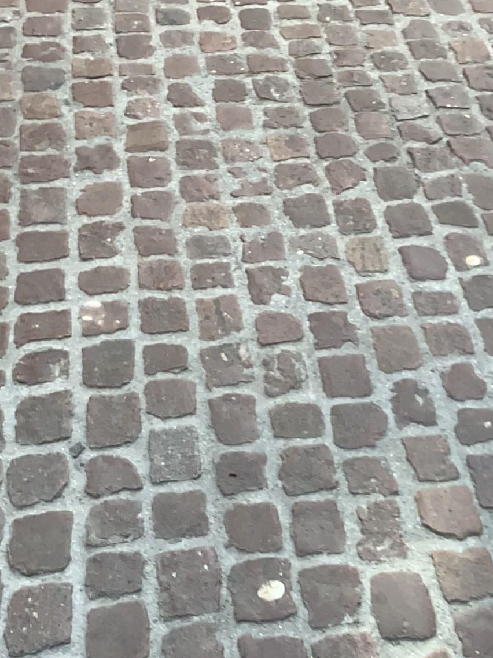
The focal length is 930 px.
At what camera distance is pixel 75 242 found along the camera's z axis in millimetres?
1875

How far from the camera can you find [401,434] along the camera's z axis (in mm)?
1605

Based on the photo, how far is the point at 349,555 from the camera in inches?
57.5

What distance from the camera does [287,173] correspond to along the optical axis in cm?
203

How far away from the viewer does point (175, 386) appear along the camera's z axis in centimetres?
166

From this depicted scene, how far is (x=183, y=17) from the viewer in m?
2.41

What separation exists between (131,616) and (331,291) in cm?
73

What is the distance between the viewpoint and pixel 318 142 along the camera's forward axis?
6.89ft

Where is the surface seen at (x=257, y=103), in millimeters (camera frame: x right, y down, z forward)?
(27, -533, 2185)

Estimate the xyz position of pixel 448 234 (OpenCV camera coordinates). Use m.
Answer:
(0.43, -0.20, 1.93)

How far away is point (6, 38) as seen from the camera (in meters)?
2.30

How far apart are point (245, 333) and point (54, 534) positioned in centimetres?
50

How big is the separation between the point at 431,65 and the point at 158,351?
1134 millimetres

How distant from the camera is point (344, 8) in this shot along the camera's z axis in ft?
8.14

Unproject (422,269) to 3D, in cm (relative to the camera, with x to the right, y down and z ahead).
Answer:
(36, -12, 186)

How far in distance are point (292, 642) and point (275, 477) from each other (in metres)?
0.28
